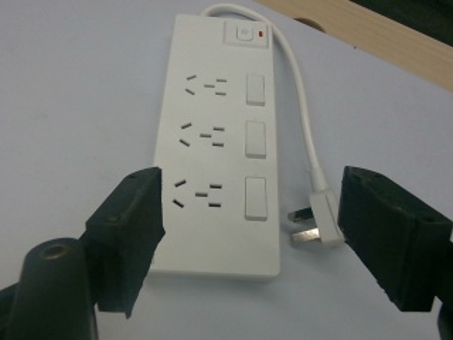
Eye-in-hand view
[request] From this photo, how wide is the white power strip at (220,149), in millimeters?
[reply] roughly 83 millimeters
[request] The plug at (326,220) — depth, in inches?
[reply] Around 7.5 inches.
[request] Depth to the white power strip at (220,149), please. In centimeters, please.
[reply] The white power strip at (220,149) sits about 21.3 centimeters away.
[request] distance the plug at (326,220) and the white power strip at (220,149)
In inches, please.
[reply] Straight line: 3.3 inches.
